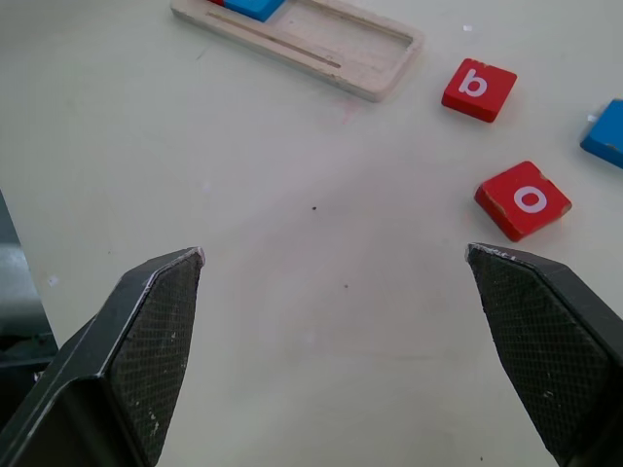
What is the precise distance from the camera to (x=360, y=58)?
23.5 cm

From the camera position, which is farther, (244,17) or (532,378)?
(244,17)

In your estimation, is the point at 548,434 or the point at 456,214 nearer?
the point at 548,434

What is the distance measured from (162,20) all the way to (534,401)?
1.017 ft

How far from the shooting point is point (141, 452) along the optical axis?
0.064 m

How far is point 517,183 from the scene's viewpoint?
0.178 meters

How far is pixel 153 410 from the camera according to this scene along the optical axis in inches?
2.67

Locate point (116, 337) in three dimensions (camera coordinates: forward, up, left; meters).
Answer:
(0.061, -0.017, 0.030)

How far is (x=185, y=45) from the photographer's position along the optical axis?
0.260 meters

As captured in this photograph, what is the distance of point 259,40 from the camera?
250mm

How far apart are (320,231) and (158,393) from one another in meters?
0.128

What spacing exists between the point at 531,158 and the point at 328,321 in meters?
0.130

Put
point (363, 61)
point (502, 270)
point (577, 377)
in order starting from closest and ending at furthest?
1. point (577, 377)
2. point (502, 270)
3. point (363, 61)

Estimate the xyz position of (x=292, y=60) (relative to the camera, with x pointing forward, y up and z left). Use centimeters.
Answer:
(24.1, 10.8, 0.9)

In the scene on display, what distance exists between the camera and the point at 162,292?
75 millimetres

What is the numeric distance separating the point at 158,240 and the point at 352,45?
167mm

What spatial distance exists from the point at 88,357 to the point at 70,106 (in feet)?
0.829

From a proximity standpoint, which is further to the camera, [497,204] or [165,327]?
[497,204]

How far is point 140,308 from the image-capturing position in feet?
0.219

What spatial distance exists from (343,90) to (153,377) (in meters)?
0.200

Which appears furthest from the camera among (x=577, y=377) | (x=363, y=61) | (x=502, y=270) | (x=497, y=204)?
(x=363, y=61)

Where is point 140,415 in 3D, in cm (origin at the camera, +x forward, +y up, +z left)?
(6.4, -3.1, 2.8)

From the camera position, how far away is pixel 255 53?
24.7 cm
